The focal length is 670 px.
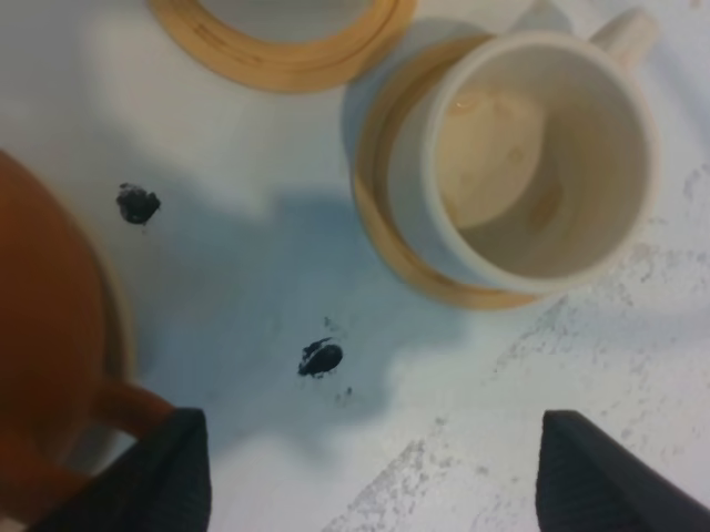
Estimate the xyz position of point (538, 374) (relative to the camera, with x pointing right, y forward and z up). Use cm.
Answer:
(5.1, 18.8, -3.1)

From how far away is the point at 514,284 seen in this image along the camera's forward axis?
14.3 cm

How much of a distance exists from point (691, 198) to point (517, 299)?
2.34 inches

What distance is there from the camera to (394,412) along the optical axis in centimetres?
18.1

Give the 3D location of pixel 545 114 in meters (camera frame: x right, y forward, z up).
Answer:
(0.049, 0.175, 0.038)

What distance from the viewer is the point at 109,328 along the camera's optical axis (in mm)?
168

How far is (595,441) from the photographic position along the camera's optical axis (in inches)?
3.91

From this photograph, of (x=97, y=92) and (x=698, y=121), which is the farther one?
(x=698, y=121)

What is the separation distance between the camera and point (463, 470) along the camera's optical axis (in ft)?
0.605

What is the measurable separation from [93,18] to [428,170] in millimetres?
93

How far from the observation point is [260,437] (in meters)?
0.175

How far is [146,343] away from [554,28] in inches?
5.37

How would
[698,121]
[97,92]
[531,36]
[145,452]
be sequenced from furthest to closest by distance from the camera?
[698,121] > [97,92] > [531,36] > [145,452]

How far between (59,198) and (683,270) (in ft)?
0.554

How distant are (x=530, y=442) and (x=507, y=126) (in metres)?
0.086

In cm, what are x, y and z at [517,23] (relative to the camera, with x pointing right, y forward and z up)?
(4.4, 18.4, 6.4)

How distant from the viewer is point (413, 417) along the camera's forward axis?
0.182 m

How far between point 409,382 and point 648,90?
0.345 feet

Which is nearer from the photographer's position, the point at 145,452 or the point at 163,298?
the point at 145,452

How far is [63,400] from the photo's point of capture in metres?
0.139

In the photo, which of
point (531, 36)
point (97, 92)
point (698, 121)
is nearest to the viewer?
point (531, 36)

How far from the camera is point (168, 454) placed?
9.8cm

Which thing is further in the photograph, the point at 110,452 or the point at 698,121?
the point at 698,121
